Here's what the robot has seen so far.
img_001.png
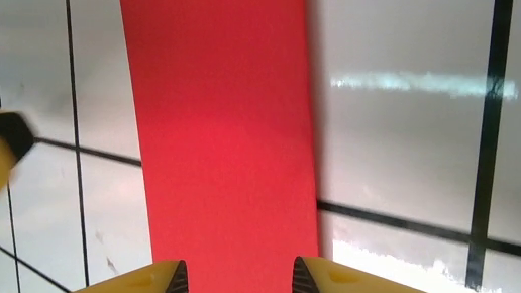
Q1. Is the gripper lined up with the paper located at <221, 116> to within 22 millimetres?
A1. yes

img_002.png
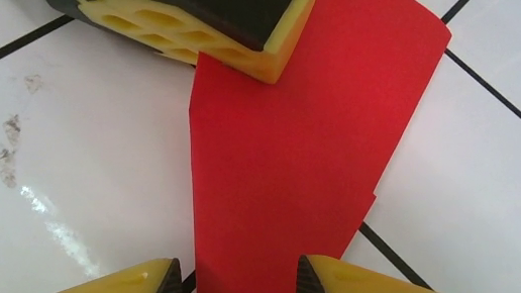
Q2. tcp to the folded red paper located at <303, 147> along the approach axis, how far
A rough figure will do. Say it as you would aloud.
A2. fifty-six millimetres

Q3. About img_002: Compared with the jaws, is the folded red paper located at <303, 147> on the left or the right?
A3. right

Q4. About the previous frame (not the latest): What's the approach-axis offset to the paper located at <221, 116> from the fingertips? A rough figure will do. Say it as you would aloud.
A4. seventy-eight millimetres

